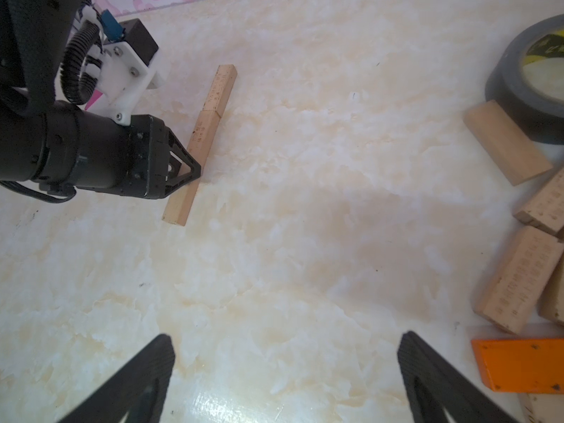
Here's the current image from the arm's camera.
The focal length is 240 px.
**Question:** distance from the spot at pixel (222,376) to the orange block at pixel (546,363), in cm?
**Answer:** ~25.0 cm

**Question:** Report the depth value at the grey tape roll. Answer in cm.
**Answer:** ~22.4 cm

